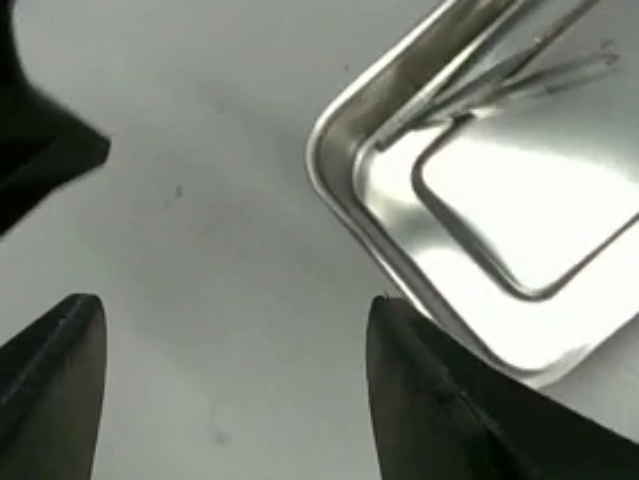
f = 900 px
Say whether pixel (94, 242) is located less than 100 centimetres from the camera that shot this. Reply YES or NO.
YES.

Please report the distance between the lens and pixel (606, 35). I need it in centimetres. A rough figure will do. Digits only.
42

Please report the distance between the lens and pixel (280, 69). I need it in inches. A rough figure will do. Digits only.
19

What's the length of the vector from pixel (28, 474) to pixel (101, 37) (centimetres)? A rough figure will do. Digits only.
47

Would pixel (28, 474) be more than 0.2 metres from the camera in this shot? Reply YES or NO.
NO.

